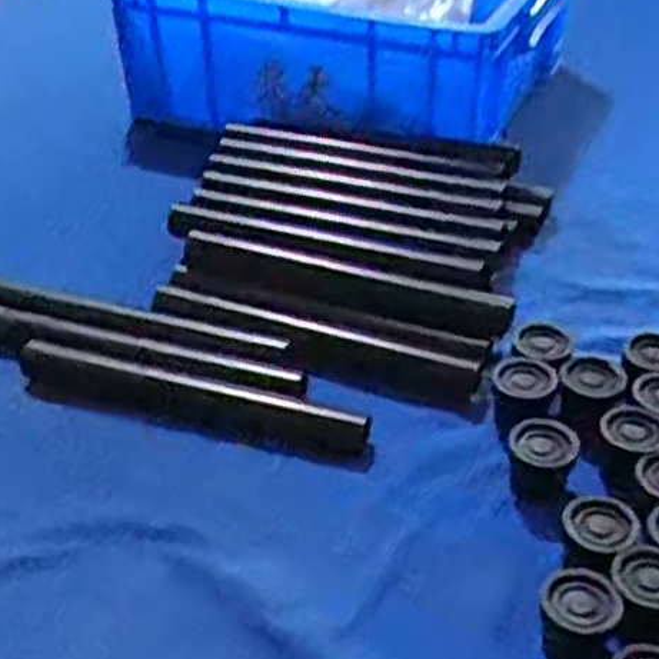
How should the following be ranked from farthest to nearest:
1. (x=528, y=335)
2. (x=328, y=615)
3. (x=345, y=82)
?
1. (x=345, y=82)
2. (x=528, y=335)
3. (x=328, y=615)

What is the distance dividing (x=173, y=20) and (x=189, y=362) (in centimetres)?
31.1

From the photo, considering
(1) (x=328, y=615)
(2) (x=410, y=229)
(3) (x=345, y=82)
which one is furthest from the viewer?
(3) (x=345, y=82)

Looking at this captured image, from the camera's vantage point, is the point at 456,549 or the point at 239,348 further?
the point at 239,348

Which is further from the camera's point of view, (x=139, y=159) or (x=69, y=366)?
(x=139, y=159)

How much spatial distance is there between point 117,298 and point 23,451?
0.128 metres

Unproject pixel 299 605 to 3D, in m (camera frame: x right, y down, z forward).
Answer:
(-0.015, 0.135, 0.495)

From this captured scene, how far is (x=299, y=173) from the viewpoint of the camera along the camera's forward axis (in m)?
0.741

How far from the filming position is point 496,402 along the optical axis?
58.6 centimetres

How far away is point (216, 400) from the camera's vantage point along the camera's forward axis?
598mm

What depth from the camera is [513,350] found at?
0.602 meters

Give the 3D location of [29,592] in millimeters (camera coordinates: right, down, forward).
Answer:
(-151, 133, 504)

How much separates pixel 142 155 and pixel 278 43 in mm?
130

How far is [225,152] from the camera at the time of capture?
2.459ft

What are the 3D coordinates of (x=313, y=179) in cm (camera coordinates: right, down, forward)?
(-1.2, -10.6, 73.4)

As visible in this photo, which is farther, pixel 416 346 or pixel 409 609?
pixel 416 346

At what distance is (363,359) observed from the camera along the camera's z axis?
62.5 centimetres

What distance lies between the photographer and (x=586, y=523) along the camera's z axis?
0.498 meters

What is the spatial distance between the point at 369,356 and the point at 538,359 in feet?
0.326

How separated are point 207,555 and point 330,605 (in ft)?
0.221

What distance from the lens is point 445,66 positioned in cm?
71.1

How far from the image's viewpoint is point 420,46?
713mm

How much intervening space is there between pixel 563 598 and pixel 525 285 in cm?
26.5
